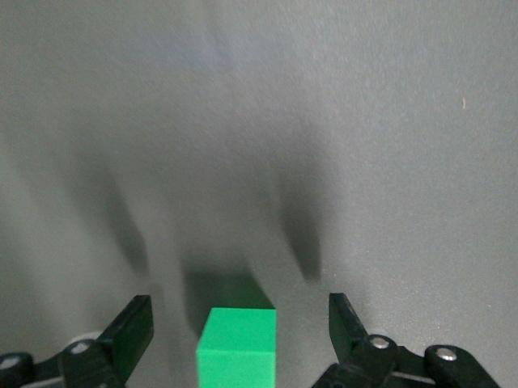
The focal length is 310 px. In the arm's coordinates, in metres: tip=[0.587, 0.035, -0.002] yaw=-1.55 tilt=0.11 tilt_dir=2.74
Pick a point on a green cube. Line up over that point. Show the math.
Green cube: pixel (236, 347)
Where the gripper would land: (241, 315)
Offset right in the picture ≈ 0.001 m
Offset up in the picture ≈ 0.001 m
Picture right, in the arm's axes = (cos(yaw), sin(yaw)) = (cos(-1.55), sin(-1.55)) = (0.021, -1.000)
Picture up, in the arm's axes = (-sin(yaw), cos(yaw)) = (1.000, 0.021)
Move = offset right × picture right + offset up × picture up = 0.001 × (0.021, -1.000) + 0.001 × (1.000, 0.021) = (0.001, -0.001) m
New position = tip + move = (0.587, 0.035) + (0.001, -0.001) = (0.588, 0.034) m
Distance to move = √(0.001² + (-0.001)²) = 0.001 m
Lined up to begin with (within 0.02 m)? 0.001 < 0.02, so yes
